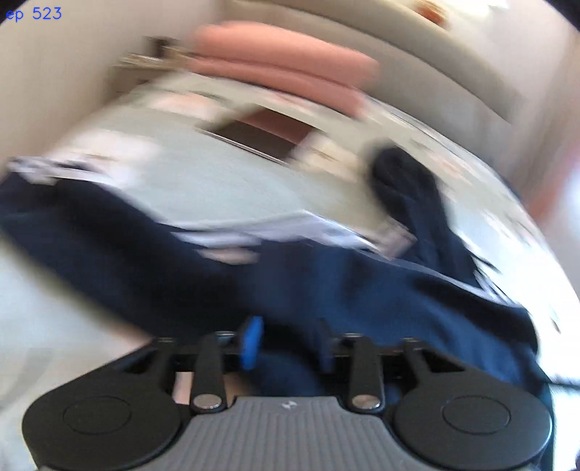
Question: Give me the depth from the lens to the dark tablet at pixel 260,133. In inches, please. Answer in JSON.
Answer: {"value_in": 20.1}

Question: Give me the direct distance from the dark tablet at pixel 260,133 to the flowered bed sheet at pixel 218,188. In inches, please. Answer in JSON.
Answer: {"value_in": 8.8}

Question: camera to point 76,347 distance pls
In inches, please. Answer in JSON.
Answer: {"value_in": 6.0}

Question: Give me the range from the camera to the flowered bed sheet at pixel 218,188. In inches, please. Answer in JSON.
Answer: {"value_in": 13.9}

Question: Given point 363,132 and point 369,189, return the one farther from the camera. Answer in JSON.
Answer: {"value": "point 363,132"}

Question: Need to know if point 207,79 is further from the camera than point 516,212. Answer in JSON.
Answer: {"value": false}

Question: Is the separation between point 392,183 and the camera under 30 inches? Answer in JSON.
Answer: {"value": true}

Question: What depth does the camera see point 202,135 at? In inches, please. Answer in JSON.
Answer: {"value_in": 17.4}

